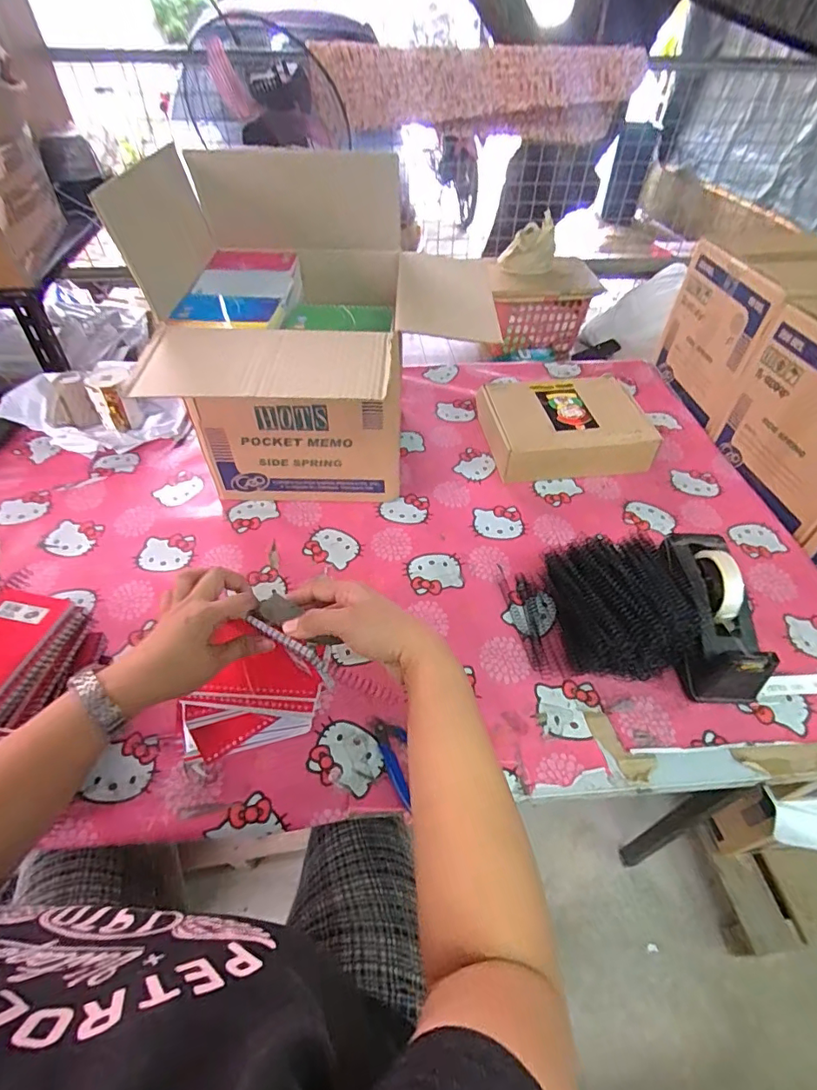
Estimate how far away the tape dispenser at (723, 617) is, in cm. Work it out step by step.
Endpoints: (713, 535), (731, 704)
Physical size ≈ 20.9 cm
Size in the image = √((731 - 713)² + (704 - 535)²) = 170 px
Focal length ≈ 510 px
Distance from the camera = focal length × physical size / size in the image = 510 × 20.9 / 170 = 62.7 cm
